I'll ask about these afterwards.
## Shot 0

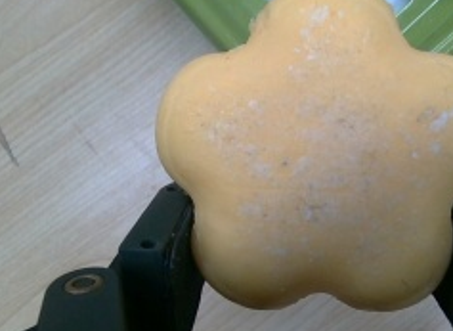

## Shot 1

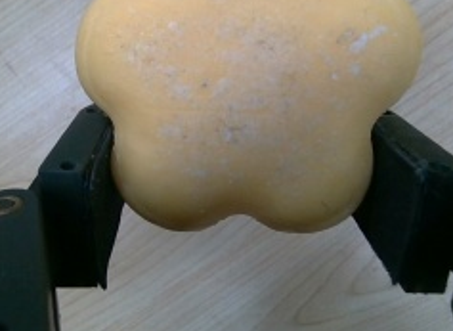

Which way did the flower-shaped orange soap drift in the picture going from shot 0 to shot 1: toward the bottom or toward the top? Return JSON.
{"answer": "toward the top"}

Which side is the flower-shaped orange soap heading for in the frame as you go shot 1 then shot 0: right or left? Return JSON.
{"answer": "right"}

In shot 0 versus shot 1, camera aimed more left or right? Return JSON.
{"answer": "left"}

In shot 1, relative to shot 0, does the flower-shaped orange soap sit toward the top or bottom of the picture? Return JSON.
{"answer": "top"}

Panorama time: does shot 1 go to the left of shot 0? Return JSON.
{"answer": "no"}

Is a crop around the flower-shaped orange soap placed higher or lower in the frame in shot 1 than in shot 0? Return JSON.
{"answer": "higher"}

